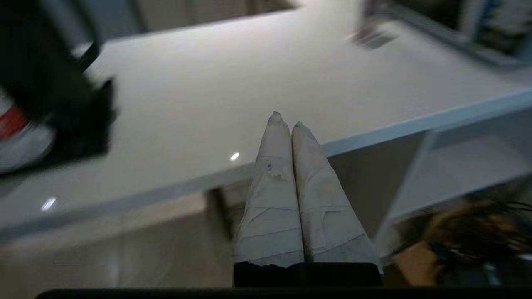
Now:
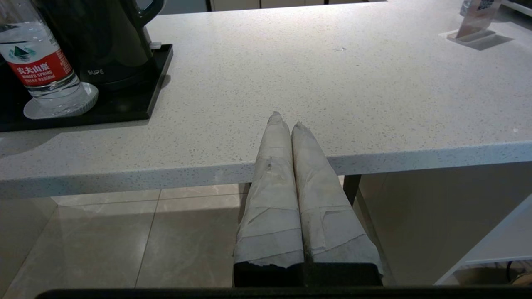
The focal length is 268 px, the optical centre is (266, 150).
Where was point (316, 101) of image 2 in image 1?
[250, 112]
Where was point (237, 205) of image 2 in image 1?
[202, 209]
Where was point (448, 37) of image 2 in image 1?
[349, 40]
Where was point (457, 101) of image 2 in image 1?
[356, 97]
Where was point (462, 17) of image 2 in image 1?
[360, 23]
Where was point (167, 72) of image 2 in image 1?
[113, 107]
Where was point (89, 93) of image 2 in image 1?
[44, 137]
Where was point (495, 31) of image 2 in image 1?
[383, 31]
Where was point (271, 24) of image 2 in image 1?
[203, 42]
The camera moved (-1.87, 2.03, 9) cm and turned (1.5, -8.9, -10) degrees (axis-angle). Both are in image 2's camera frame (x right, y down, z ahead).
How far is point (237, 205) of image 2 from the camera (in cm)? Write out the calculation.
In image 1: (202, 209)
Lens distortion: small
Without the rotation = (202, 209) rotated by (-1.5, 8.9, 10) degrees = (235, 206)
Parallax in x = 235 - 237 = -2 px, too small to triangulate
Estimated depth ≈ 133.3 cm
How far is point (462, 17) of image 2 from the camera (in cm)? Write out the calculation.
In image 1: (360, 23)
Lens distortion: small
Without the rotation = (360, 23) rotated by (-1.5, 8.9, 10) degrees = (430, 45)
Parallax in x = 430 - 462 = -32 px
Pixels from centre = 430 - 266 = 164 px
Depth = (focal length × move right - pixels from centre × move ahead) / parallax = (268 × (-1.87) - 164 × 9) / (-32) = (-501.16 - 1476) / (-32) = -1977.16 / (-32) = 61.8 cm
